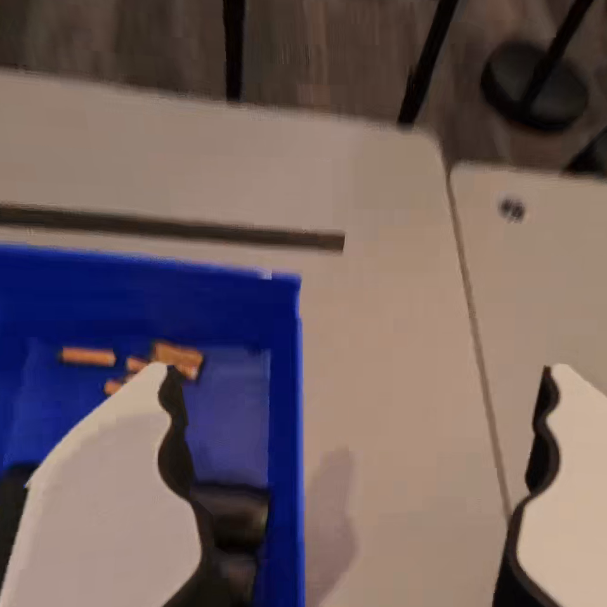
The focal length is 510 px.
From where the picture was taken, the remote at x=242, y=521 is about 34.4 cm away.
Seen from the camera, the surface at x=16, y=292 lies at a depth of 38.0 cm.
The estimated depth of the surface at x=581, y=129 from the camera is 179.6 cm.
